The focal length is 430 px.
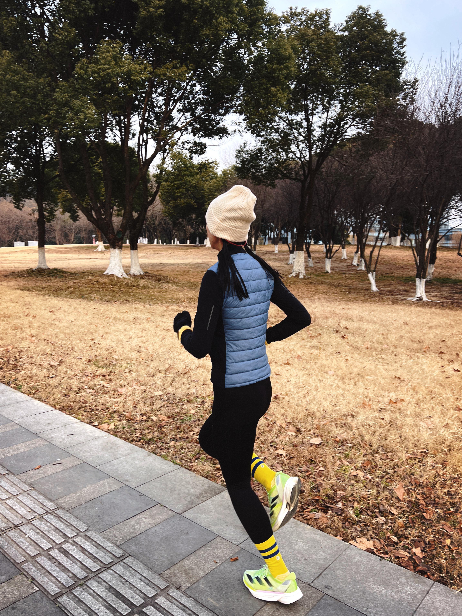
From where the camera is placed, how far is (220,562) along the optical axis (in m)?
2.57

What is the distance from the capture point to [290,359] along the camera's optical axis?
7533 mm

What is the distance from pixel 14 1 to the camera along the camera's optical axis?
50.3 feet

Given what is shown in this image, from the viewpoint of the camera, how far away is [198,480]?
3.55 metres

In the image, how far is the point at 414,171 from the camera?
48.7 ft

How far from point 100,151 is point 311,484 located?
18.2m

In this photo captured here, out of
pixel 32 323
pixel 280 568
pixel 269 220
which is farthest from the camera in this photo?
pixel 269 220

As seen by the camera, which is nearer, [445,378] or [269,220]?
[445,378]

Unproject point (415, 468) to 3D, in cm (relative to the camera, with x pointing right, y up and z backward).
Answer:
(164, -143, -388)

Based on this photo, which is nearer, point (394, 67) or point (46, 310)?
point (46, 310)

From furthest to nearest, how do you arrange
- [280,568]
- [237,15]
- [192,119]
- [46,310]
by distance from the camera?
[192,119] → [237,15] → [46,310] → [280,568]

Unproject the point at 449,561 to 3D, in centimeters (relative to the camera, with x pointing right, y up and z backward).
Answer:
(138, -160, -274)

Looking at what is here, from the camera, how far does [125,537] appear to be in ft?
9.19

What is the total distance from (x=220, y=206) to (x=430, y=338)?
8.59 m

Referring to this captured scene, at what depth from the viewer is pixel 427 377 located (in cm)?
660

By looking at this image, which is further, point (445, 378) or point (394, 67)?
point (394, 67)

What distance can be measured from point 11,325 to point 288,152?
18067 millimetres

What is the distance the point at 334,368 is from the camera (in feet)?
23.0

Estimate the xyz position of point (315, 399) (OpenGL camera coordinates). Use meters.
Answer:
(1.08, -1.17, -5.54)

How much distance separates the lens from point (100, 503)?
3.17m

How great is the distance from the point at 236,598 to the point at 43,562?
45.9 inches

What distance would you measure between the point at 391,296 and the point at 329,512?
1596 centimetres

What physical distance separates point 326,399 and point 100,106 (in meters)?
14.2
